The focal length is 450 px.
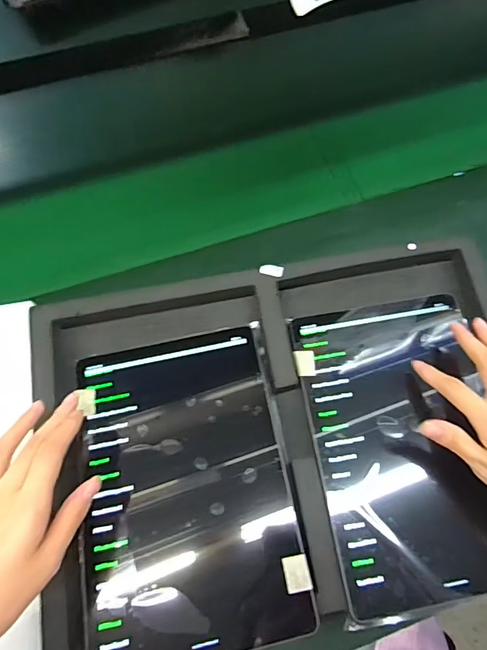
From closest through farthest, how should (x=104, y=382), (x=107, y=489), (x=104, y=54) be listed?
(x=107, y=489) → (x=104, y=382) → (x=104, y=54)

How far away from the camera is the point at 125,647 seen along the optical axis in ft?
1.058

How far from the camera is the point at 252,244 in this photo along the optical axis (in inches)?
19.84

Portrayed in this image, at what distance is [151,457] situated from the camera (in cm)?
38.7

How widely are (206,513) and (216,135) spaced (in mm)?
527

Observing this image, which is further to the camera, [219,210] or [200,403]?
[219,210]

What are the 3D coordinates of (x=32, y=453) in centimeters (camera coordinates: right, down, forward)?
(-14.6, 9.0, 32.4)

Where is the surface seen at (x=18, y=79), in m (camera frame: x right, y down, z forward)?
(-0.290, -0.319, 0.616)

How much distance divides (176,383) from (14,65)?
19.19 inches

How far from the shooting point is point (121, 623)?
33.0 cm

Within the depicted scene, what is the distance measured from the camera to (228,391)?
0.405m

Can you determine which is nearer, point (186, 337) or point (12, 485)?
point (12, 485)

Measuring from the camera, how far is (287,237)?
50.3cm

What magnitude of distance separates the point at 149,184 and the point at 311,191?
19.2cm

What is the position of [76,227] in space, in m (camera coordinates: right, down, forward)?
(-0.191, -0.113, 0.540)

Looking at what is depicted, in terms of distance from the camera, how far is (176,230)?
1.835 ft

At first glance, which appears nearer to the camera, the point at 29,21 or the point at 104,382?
the point at 104,382

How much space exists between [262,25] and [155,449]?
21.98 inches

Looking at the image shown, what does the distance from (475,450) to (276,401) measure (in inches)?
6.51

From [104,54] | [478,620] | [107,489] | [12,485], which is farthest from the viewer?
[478,620]

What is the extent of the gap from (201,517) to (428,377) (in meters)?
0.218

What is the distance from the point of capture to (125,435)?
15.52 inches

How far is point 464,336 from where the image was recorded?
0.367m
